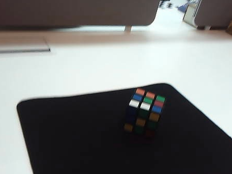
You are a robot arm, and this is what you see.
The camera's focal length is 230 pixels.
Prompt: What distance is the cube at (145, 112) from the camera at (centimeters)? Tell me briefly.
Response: Seen from the camera, the cube at (145, 112) lies at a depth of 39.0 cm.

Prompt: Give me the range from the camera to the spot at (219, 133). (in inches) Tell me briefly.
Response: The spot at (219, 133) has a depth from the camera of 18.3 in.

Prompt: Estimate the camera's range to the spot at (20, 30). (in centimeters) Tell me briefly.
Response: The range from the camera to the spot at (20, 30) is 71.5 cm.

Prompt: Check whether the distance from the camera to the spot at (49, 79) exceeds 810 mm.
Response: no

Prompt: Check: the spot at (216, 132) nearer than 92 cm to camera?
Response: yes

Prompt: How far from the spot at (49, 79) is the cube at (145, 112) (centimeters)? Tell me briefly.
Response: From the cube at (145, 112) to the spot at (49, 79) it is 24.3 cm.

